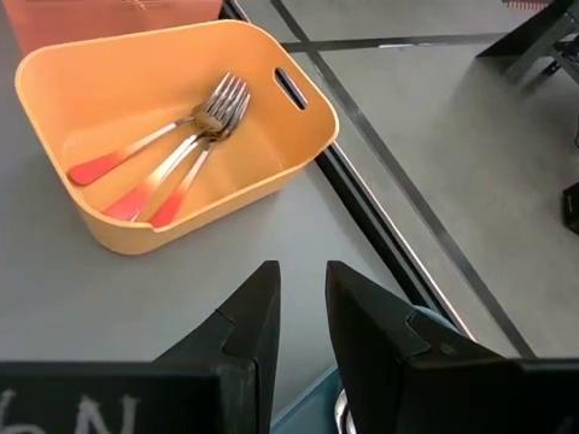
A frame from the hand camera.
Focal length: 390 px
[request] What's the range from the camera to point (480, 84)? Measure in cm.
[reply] 245.1 cm.
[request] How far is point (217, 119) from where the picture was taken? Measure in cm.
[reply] 35.2 cm.
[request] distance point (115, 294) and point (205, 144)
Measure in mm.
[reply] 152 mm.
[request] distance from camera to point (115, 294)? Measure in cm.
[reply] 26.6 cm.
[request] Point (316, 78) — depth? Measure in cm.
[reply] 188.6 cm.
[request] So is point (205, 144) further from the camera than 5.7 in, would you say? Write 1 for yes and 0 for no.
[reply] 1
